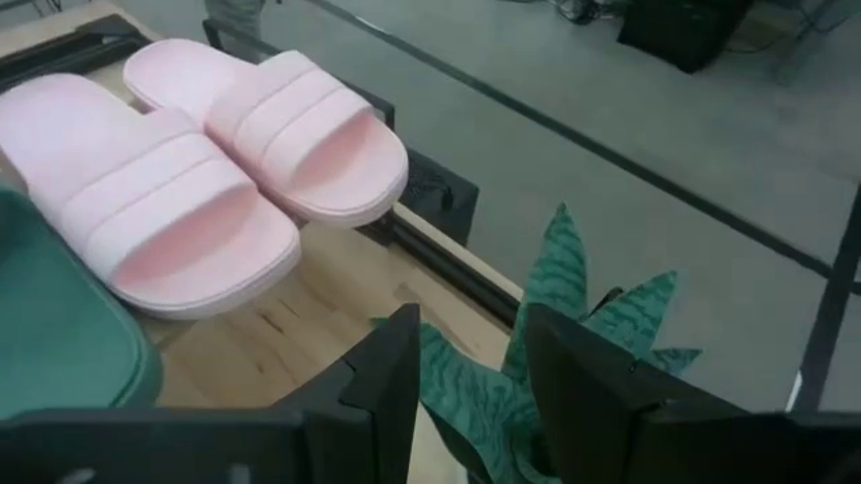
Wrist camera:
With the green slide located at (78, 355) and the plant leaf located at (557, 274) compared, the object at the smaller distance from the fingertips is the plant leaf.
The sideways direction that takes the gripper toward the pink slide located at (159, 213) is left.
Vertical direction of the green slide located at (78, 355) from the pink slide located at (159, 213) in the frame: down
